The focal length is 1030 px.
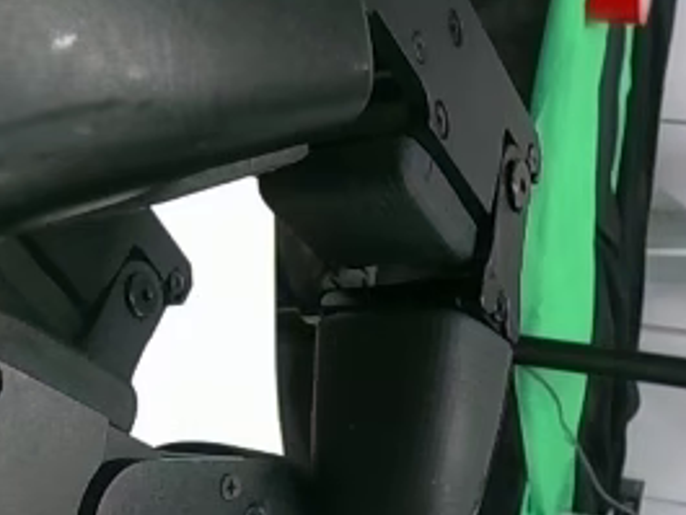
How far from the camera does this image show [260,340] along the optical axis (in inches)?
21.79

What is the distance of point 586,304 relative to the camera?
944 millimetres

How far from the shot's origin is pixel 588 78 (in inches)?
33.94

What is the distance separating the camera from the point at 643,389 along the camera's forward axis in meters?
1.969

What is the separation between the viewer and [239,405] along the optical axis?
53.3cm

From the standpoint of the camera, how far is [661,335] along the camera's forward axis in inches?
75.46

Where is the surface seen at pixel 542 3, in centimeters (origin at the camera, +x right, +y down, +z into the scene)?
(15.1, -18.9, 79.4)

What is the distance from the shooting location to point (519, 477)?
0.854 meters

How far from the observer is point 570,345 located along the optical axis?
2.622 feet

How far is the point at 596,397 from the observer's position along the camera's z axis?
3.744 ft
